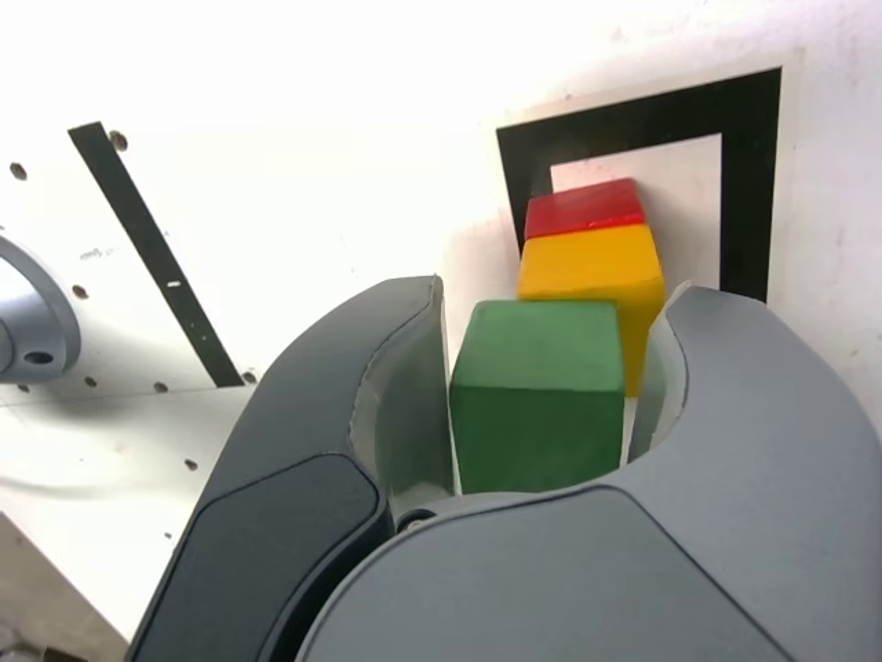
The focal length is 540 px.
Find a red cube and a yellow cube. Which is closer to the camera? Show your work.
Red cube: pixel (587, 207), depth ~ 19.4 cm
Yellow cube: pixel (593, 262), depth ~ 16.1 cm
Depths: 16.1 < 19.4
Closer: yellow cube
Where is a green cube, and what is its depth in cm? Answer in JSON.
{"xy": [536, 392], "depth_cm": 11.5}
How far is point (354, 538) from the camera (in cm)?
6.4
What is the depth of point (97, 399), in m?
0.345
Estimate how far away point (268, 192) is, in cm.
24.0
